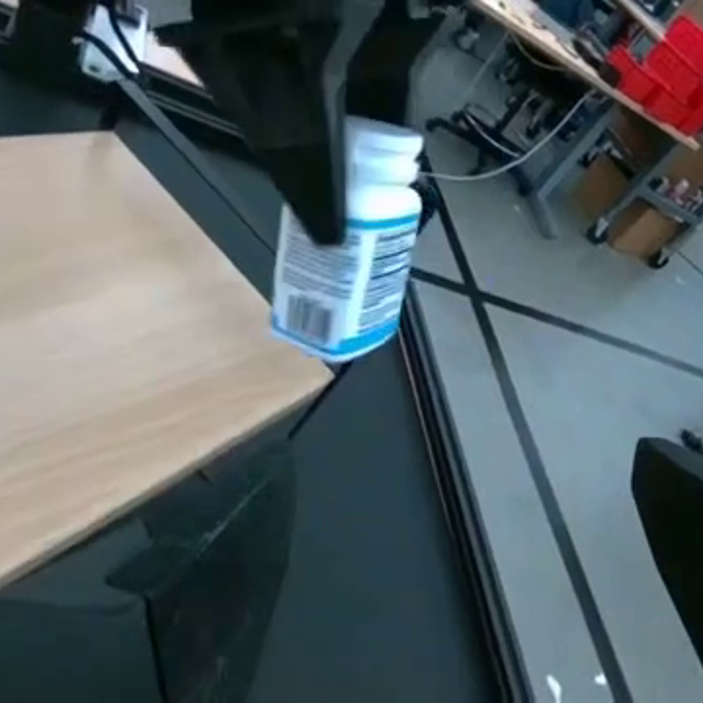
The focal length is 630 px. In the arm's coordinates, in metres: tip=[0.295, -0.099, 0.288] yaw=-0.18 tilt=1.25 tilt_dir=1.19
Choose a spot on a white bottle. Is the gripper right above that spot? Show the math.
White bottle: pixel (352, 245)
Where the gripper would land: below the picture
Offset right in the picture ~ -0.009 m
Offset up in the picture ~ 0.115 m
Picture right, in the arm's axes = (cos(yaw), sin(yaw)) = (cos(-0.18), sin(-0.18)) = (0.984, -0.179)
Picture up, in the arm's axes = (-sin(yaw), cos(yaw)) = (0.179, 0.984)
Move = offset right * picture right + offset up * picture up = -0.009 * (0.984, -0.179) + 0.115 * (0.179, 0.984) = (0.012, 0.115) m
New position = tip + move = (0.295, -0.099) + (0.012, 0.115) = (0.307, 0.016) m
Length of the move = sqrt(0.012**2 + 0.115**2) = 0.116 m
Lined up (within 0.02 m)? 0.116 >= 0.02, so no
